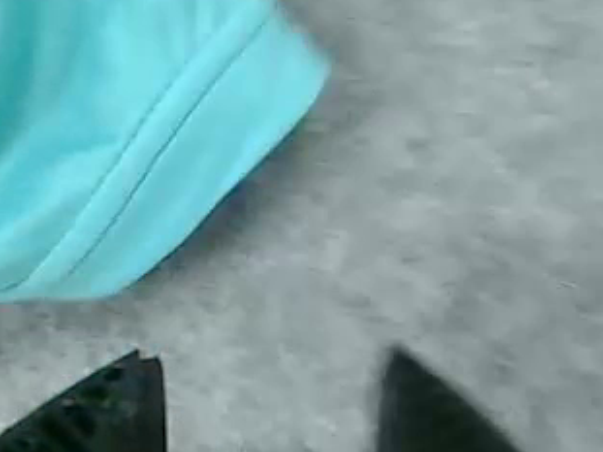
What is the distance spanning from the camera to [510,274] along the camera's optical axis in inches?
9.85

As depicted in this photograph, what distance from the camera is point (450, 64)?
231mm

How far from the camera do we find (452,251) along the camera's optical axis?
24.5 cm

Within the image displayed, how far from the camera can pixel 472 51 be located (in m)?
0.231

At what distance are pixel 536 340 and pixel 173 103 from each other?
131 millimetres

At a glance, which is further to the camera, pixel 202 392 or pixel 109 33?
pixel 202 392

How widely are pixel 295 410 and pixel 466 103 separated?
0.096 m

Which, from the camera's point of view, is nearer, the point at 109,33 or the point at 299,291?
the point at 109,33

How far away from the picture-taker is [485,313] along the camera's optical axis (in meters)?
0.252

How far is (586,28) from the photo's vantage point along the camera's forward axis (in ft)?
0.770

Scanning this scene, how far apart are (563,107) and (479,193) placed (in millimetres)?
30

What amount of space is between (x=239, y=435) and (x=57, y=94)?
0.112 m

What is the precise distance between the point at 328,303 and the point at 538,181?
0.064m

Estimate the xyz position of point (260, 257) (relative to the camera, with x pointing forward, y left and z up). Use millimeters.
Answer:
(236, 11, -8)

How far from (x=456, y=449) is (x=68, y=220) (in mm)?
107

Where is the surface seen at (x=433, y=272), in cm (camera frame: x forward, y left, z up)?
(24.6, -3.6, -1.3)

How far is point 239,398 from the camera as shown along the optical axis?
246mm

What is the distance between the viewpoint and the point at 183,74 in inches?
7.26

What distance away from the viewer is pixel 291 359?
0.245 m

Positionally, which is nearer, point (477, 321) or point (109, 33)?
point (109, 33)

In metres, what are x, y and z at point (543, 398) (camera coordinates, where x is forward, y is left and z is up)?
(0.263, -0.069, -0.050)
